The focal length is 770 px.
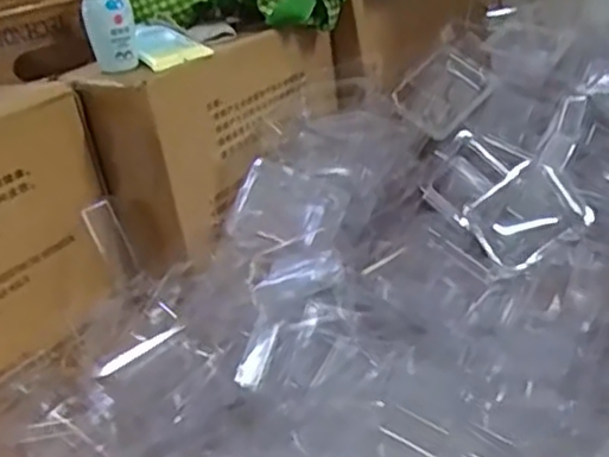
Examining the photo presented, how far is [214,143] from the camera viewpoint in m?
0.682

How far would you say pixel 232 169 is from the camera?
709mm

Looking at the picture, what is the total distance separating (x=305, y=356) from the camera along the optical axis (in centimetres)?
58.7

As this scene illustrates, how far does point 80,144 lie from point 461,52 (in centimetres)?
37.6

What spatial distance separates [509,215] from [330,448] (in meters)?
0.261

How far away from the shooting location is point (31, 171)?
1.980 feet

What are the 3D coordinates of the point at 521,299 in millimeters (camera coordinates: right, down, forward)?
(187, 61, 654)

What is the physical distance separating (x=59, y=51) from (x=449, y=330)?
522 millimetres

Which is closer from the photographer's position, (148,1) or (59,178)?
(59,178)

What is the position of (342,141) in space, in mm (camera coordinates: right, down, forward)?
(33, -74, 654)

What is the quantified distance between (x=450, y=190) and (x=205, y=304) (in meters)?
0.280

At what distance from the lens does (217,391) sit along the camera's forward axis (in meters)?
0.598

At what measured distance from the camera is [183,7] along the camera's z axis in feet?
2.461

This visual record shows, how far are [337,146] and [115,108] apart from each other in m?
0.185

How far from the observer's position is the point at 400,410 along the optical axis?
59.4 centimetres

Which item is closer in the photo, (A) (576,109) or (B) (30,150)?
(B) (30,150)

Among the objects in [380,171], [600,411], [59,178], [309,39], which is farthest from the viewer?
[309,39]

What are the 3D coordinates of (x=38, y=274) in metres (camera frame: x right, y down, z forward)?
(-0.210, 0.036, 0.623)

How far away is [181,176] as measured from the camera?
2.148 ft

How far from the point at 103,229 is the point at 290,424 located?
0.218 meters

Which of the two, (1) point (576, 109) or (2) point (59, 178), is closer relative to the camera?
(2) point (59, 178)

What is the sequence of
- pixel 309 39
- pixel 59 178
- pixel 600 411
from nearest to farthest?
1. pixel 600 411
2. pixel 59 178
3. pixel 309 39

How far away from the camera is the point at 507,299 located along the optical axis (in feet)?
2.142
